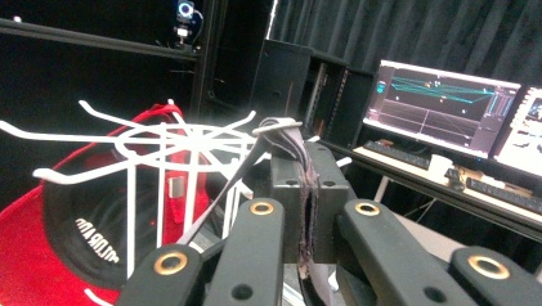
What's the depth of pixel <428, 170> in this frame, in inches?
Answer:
48.4 inches
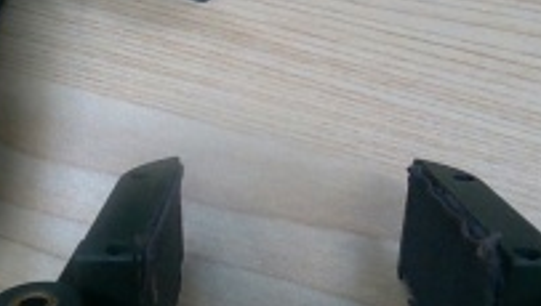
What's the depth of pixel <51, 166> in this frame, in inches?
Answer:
4.7 inches
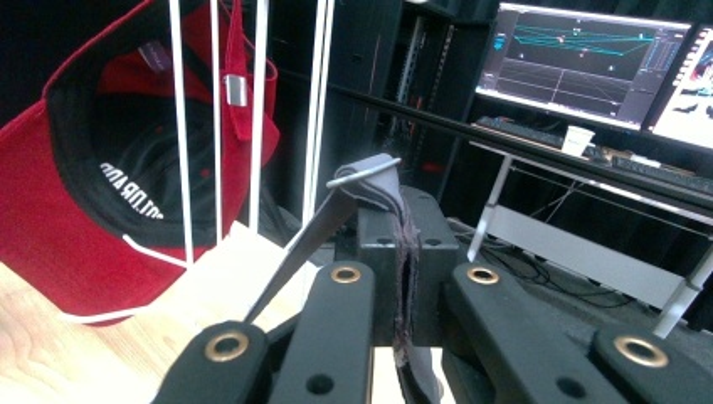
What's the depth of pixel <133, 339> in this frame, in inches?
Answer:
17.1 inches
